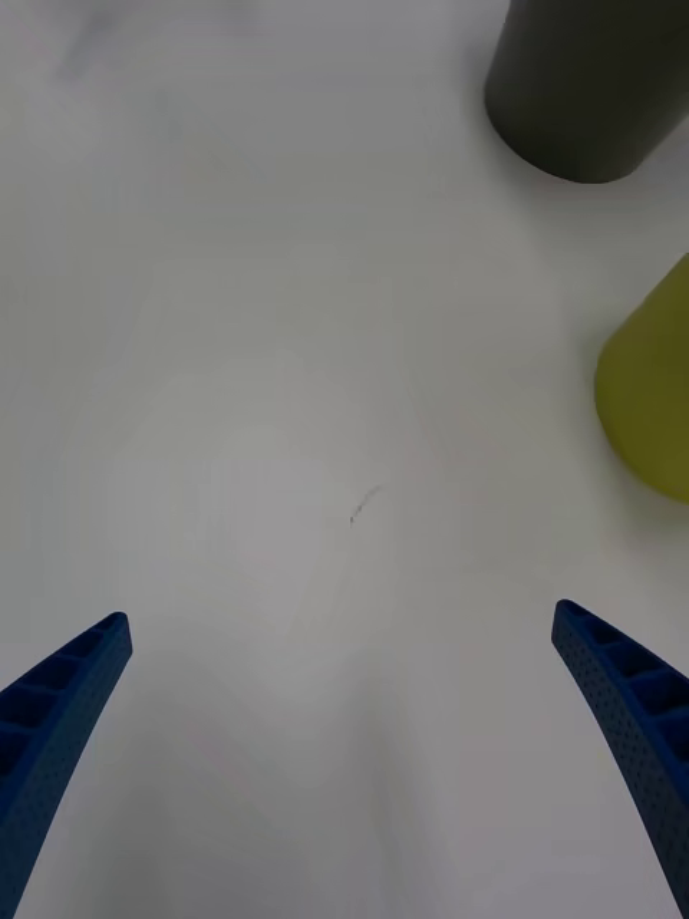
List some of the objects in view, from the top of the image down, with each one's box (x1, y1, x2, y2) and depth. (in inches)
dark gray cup: [485, 0, 689, 182]; 15.6 in
yellow-green cup: [596, 256, 689, 503]; 13.8 in

